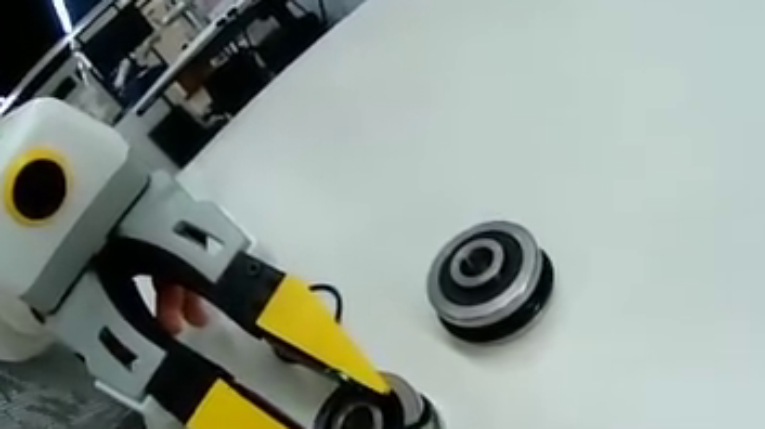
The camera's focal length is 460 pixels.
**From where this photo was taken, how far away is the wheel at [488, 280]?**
I'd estimate 0.142 metres.

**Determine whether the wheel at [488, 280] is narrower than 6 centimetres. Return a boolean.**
True

